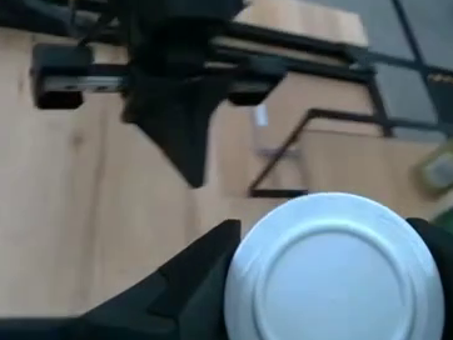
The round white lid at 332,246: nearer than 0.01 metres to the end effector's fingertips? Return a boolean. False
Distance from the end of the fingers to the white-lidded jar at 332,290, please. Something like 3.0 centimetres.
